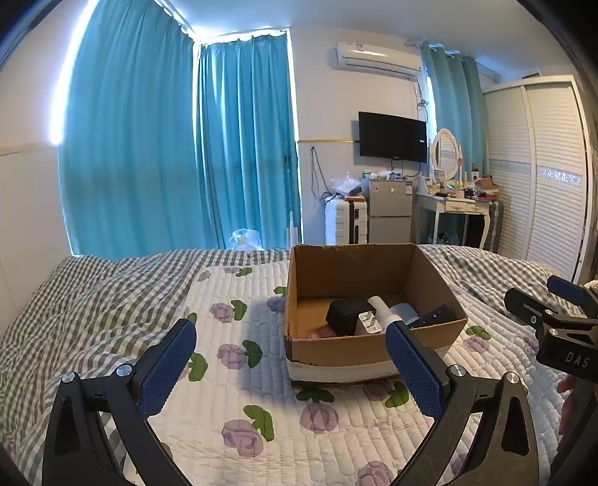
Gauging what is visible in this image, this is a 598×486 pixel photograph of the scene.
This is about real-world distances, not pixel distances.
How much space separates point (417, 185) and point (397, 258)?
2011 mm

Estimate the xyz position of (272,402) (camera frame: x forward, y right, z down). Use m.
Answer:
(0.237, -0.022, 0.177)

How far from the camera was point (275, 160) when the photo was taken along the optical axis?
2.060 m

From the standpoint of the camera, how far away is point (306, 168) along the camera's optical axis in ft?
6.634

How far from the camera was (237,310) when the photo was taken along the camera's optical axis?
0.378 meters

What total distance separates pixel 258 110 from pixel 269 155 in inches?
18.83

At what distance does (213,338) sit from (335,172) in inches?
78.69

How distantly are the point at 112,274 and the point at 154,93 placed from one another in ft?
4.440

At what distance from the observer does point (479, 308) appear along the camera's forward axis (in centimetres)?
31.8

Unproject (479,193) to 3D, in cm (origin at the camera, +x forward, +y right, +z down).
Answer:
(161.3, 183.6, -60.0)

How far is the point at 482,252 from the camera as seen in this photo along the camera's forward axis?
0.534 m

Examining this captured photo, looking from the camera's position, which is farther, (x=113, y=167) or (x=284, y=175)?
(x=284, y=175)

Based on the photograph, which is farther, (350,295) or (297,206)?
(297,206)

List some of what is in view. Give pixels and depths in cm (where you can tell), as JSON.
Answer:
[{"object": "white plug adapter", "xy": [369, 322], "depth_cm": 29.5}, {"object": "white floral quilt", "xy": [239, 374], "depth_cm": 26.1}, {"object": "black block", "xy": [345, 314], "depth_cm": 31.2}, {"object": "wardrobe", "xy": [542, 180]}, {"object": "open cardboard box", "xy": [370, 348], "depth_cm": 21.1}, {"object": "white suitcase", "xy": [344, 221], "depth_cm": 174.8}]

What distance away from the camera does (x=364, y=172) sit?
1.911 m

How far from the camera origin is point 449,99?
5.155 ft

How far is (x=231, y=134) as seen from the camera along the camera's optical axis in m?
1.951

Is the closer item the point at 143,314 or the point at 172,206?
the point at 143,314
